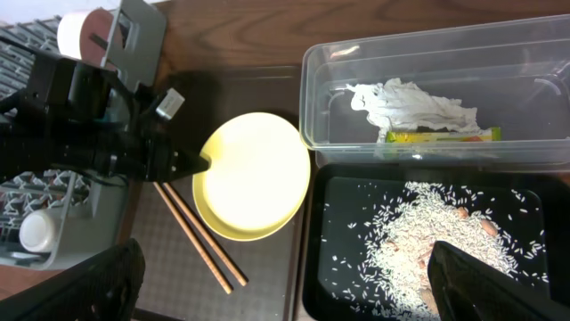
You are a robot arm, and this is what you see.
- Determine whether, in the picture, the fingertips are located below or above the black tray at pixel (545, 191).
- below
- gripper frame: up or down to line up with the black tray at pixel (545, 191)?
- down
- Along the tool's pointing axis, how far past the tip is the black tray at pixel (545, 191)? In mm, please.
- about 212 millimeters
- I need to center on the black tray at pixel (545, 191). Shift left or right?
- right
